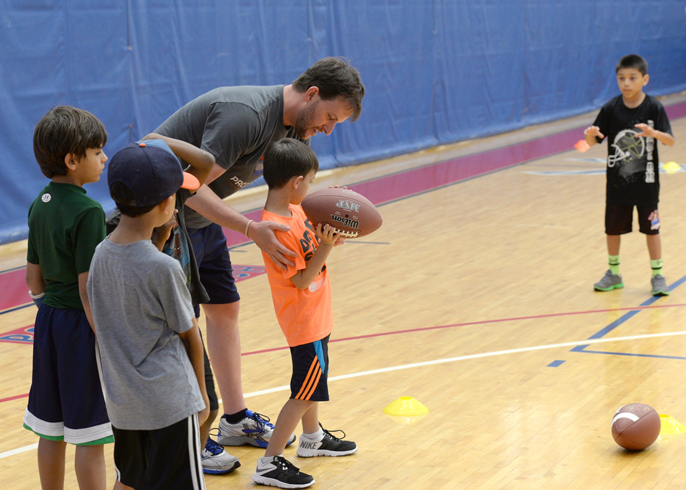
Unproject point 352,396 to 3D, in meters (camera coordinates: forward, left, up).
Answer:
(3.90, -0.04, -0.70)

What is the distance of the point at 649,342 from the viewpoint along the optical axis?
4.50 metres

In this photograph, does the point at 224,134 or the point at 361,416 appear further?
the point at 361,416

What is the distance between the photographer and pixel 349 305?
551 centimetres

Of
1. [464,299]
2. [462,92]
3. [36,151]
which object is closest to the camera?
[36,151]

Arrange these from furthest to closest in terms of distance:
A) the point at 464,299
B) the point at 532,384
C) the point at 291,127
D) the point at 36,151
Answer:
the point at 464,299, the point at 532,384, the point at 291,127, the point at 36,151

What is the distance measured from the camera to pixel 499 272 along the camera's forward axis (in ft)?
20.3

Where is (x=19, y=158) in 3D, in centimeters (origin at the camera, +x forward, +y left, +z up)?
(757, 292, 78)

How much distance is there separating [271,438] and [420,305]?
2.55 meters

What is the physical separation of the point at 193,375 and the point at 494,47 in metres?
13.2

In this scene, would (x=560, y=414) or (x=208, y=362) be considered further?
(x=560, y=414)

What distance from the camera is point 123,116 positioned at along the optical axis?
8.50m

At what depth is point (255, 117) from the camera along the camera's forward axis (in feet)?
9.72

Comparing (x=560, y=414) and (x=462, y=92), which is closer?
(x=560, y=414)

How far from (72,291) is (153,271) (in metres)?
0.54

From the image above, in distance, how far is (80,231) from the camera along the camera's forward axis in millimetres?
2383

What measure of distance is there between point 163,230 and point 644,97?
4137 mm

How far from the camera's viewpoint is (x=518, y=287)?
5746 mm

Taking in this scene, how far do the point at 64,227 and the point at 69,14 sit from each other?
6.19 metres

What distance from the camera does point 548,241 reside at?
7055mm

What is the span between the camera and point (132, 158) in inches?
83.0

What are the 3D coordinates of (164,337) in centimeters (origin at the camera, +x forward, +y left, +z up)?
(215, 46, -24)

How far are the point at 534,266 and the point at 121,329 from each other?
15.1 ft
